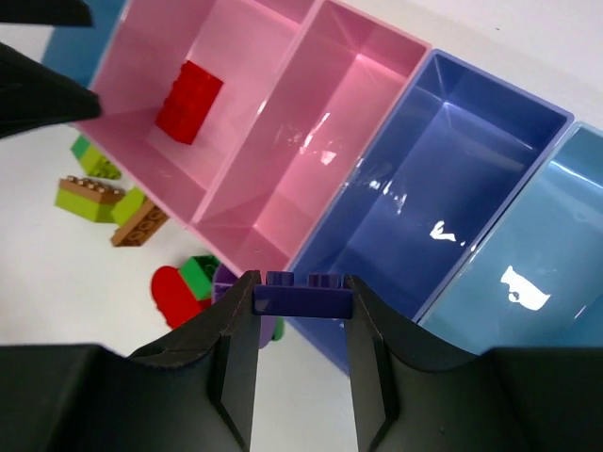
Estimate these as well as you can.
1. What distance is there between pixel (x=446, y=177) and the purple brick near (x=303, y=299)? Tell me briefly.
My estimate is 6.7 in.
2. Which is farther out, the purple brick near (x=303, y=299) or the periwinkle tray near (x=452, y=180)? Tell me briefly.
Probably the periwinkle tray.
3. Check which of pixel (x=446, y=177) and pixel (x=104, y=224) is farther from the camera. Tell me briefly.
Pixel (x=104, y=224) is farther.
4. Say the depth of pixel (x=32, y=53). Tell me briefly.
The depth is 17.3 in.
